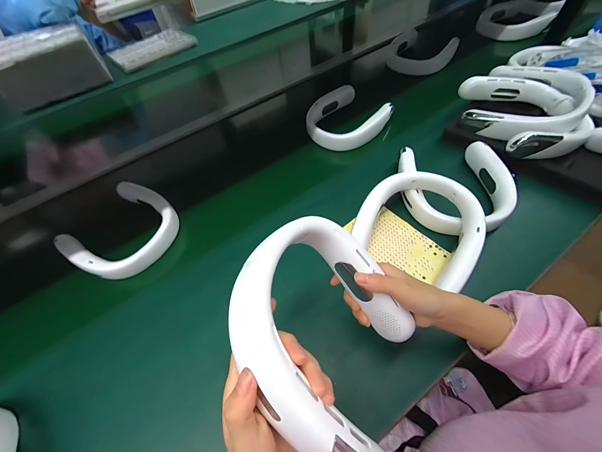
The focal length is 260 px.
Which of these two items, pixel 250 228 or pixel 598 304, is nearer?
pixel 250 228

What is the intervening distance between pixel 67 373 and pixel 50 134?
3.213 feet

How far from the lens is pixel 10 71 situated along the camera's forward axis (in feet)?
2.658

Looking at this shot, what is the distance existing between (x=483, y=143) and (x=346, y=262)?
430 millimetres

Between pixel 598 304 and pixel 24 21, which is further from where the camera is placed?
pixel 24 21

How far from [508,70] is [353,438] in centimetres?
79.7

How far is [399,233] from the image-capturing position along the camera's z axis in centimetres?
47.9

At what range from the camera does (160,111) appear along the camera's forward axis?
1680 mm

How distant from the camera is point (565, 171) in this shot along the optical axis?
0.510 m

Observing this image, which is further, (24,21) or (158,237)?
(24,21)

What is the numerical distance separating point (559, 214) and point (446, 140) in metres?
0.298

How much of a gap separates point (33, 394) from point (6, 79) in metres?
1.009

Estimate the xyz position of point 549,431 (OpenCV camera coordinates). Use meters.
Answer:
(0.208, 0.172, 0.216)

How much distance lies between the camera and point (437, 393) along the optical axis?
458 millimetres

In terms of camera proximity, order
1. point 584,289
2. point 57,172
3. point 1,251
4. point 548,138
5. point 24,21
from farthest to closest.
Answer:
point 57,172, point 1,251, point 24,21, point 584,289, point 548,138

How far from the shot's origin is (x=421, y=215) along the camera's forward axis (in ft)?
1.540

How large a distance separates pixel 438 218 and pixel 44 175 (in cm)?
167.7

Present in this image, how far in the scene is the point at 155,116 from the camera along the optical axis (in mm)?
1679

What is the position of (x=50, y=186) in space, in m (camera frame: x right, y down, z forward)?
(-1.241, -0.194, 1.278)

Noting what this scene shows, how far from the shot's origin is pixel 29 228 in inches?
47.11

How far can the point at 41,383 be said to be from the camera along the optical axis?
1.273ft

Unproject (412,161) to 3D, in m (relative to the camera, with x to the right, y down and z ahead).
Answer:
(0.221, -0.128, 0.509)

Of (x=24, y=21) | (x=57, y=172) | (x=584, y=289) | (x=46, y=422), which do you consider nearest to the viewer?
(x=46, y=422)
